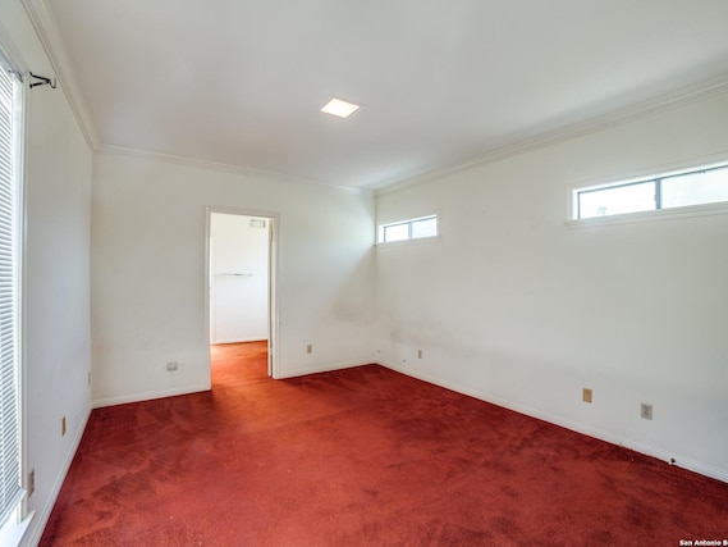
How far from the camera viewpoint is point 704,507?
1.94 m

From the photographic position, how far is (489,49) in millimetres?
1979

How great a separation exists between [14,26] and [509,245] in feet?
11.5

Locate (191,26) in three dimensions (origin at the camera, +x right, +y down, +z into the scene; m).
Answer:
(-0.87, -1.25, 1.86)

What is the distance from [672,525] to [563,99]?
2.67 meters

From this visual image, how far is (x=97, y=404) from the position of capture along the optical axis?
3.57 meters

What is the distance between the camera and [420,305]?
450cm

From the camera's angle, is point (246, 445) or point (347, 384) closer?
point (246, 445)

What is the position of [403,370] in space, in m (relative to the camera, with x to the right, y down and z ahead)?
(0.54, 1.30, 4.76)

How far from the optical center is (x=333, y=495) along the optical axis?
84.5 inches

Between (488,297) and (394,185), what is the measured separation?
6.95 feet

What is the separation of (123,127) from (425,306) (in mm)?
3498

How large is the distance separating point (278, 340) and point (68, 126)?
113 inches

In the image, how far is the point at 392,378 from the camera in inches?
177

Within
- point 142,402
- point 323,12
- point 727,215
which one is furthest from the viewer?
point 142,402

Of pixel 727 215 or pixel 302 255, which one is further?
pixel 302 255

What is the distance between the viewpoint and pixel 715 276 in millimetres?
2209

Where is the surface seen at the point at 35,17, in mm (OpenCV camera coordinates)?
(-1508, -1177, 1720)

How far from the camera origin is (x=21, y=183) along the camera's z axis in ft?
5.40

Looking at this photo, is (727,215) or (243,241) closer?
(727,215)

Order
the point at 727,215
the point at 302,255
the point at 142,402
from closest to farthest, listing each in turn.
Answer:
the point at 727,215 → the point at 142,402 → the point at 302,255

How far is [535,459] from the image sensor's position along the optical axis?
251 cm

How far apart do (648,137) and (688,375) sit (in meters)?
1.69
